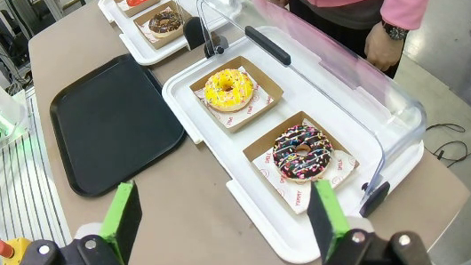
Input: What does the yellow donut measure across?
Output: Just about 92 millimetres.
Input: The yellow donut @ 227,91 and the black tray @ 115,124: distance?
Output: I get 251 millimetres.
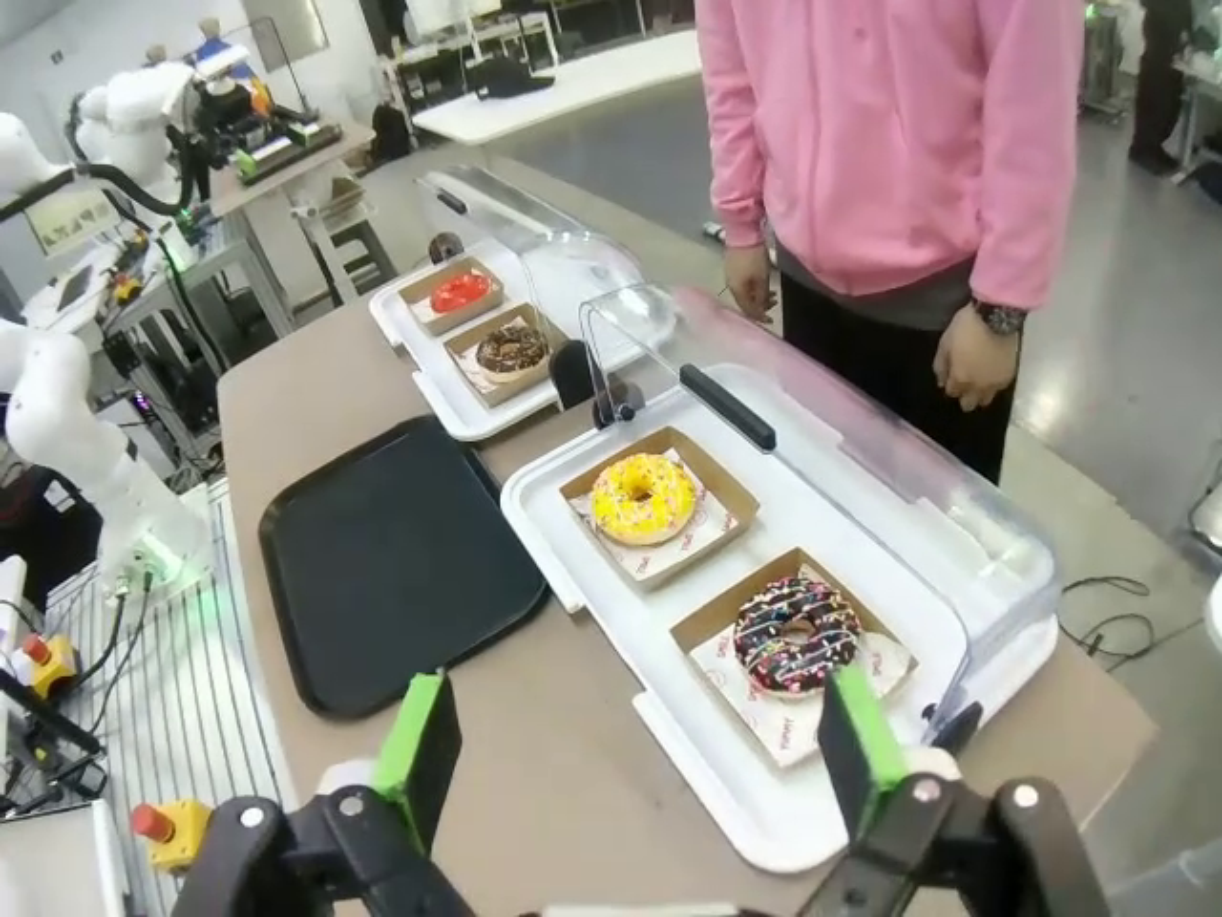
Input: The black tray @ 401,572 and the sprinkle donut @ 795,631: distance?
Output: I get 385 millimetres.
